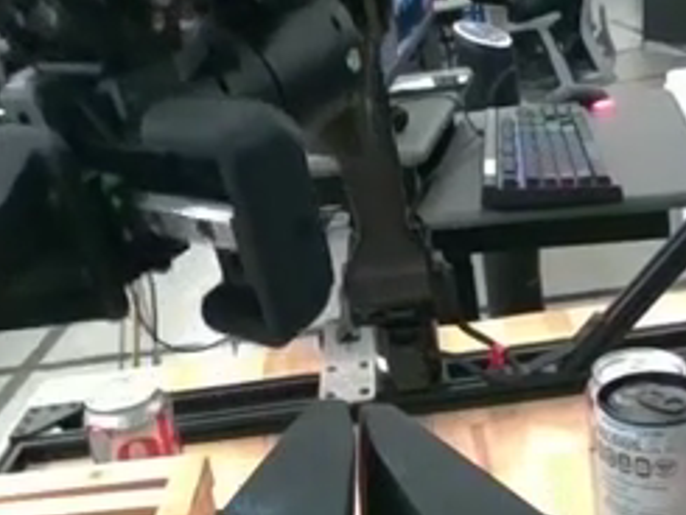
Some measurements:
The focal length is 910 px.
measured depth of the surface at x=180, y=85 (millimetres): 273
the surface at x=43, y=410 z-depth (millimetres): 882
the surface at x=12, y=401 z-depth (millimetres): 3014
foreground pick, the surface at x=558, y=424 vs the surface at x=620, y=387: surface at x=620, y=387
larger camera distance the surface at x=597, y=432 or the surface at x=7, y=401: surface at x=7, y=401
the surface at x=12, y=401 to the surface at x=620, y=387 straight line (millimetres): 2870
